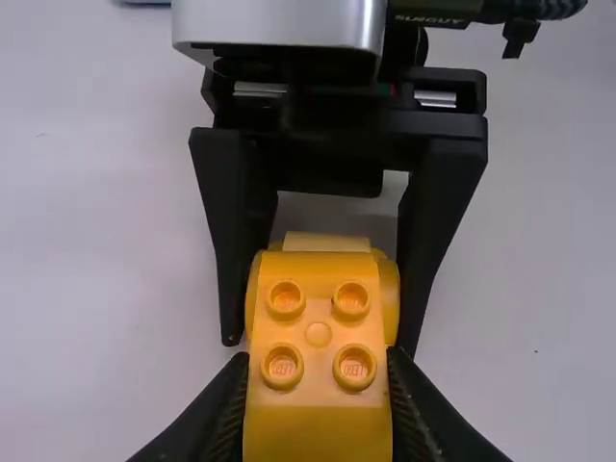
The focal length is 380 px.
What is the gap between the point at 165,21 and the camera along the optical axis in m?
0.331

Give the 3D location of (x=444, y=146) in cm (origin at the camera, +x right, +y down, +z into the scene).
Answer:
(4.0, -2.8, 11.8)

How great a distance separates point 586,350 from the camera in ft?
0.512

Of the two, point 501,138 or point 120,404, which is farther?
point 501,138

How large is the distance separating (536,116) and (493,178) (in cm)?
7.7

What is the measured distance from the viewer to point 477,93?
12.7 centimetres

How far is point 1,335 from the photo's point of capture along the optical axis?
6.18 inches

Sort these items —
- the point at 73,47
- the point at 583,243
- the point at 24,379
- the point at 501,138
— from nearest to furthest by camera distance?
the point at 24,379
the point at 583,243
the point at 501,138
the point at 73,47

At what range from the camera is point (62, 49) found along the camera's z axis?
0.987 ft

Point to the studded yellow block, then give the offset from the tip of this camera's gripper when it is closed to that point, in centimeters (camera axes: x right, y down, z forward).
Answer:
(318,332), offset (0.0, -1.1, -0.5)

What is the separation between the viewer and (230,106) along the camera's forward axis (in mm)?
134

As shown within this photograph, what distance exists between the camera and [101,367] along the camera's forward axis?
0.491 ft

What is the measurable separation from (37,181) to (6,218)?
0.027 meters

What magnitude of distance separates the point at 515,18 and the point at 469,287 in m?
0.113

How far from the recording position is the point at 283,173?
162 mm

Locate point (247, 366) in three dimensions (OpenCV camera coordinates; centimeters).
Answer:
(-1.5, 2.9, 8.4)

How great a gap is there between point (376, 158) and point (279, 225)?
0.074m

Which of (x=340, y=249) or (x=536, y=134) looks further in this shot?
(x=536, y=134)
